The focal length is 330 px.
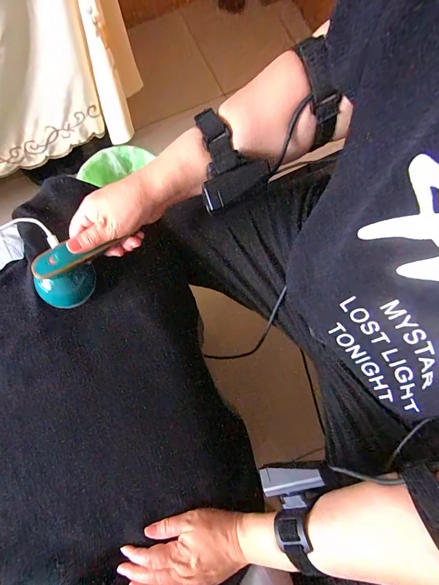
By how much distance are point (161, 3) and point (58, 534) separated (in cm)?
157.4

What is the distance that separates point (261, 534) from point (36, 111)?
1.005 m

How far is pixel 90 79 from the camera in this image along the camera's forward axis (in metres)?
0.812

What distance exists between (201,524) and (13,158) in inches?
39.45

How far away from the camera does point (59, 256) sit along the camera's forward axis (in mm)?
370

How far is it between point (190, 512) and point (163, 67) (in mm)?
1442

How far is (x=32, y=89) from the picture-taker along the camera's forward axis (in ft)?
2.623

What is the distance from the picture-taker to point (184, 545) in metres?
0.322

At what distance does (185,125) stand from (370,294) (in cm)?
132.8

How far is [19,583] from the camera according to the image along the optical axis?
11.59 inches

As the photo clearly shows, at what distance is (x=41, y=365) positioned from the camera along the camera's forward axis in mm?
406

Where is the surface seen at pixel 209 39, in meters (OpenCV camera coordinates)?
(-0.081, -0.905, 1.427)

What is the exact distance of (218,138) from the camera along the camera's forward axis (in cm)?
37.1

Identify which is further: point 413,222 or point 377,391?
point 377,391

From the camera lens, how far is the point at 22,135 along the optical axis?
0.869 meters

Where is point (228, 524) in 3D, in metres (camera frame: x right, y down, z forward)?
(0.007, 0.267, 0.333)

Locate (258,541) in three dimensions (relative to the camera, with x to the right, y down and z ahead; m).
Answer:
(0.037, 0.268, 0.315)

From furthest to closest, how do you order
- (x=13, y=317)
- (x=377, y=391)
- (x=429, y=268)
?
(x=13, y=317) > (x=377, y=391) > (x=429, y=268)

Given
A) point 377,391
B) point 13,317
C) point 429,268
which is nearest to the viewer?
point 429,268

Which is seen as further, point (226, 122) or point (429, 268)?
point (226, 122)

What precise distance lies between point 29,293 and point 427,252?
0.439 metres

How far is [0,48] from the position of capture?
682 millimetres

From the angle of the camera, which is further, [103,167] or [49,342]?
[103,167]
